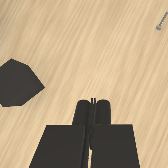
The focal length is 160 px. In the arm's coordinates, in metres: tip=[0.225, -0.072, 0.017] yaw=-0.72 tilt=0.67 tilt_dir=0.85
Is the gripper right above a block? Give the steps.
Block: at (15, 84)
Going straight down, the gripper lands at: (99, 105)
Error right in the picture ≈ -0.086 m
Error up in the picture ≈ 0.025 m
Picture right, in the arm's axes = (cos(yaw), sin(yaw)) = (cos(-0.72), sin(-0.72)) = (0.752, -0.659)
Picture up, in the arm's axes = (-sin(yaw), cos(yaw)) = (0.659, 0.752)
Move = error right · picture right + error up · picture up = -0.086 · (0.752, -0.659) + 0.025 · (0.659, 0.752) = (-0.048, 0.075) m
New position = tip + move = (0.225, -0.072) + (-0.048, 0.075) = (0.177, 0.003) m
Distance to move = √((-0.048)² + 0.075²) = 0.089 m
Lined up (within 0.02 m)? 0.089 ≥ 0.02, so no
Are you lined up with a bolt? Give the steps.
Bolt: at (159, 26)
Going straight down, the gripper lands at: (99, 105)
Error right in the picture ≈ 0.077 m
Error up in the picture ≈ 0.098 m
Picture right, in the arm's axes = (cos(yaw), sin(yaw)) = (cos(-0.72), sin(-0.72)) = (0.752, -0.659)
Picture up, in the arm's axes = (-sin(yaw), cos(yaw)) = (0.659, 0.752)
Move = error right · picture right + error up · picture up = 0.077 · (0.752, -0.659) + 0.098 · (0.659, 0.752) = (0.122, 0.023) m
New position = tip + move = (0.225, -0.072) + (0.122, 0.023) = (0.347, -0.049) m
Distance to move = √(0.122² + 0.023²) = 0.124 m
Lined up (within 0.02 m)? 0.124 ≥ 0.02, so no
